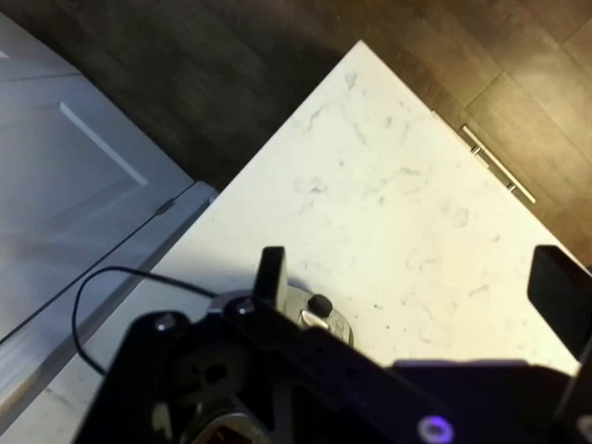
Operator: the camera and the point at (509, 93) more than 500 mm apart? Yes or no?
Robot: yes
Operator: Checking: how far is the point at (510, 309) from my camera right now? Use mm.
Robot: 523 mm
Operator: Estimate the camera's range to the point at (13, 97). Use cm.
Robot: 112.5 cm
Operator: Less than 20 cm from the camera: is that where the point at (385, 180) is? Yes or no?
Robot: no
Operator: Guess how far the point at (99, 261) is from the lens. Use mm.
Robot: 928 mm
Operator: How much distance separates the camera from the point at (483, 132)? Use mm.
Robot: 1258 mm
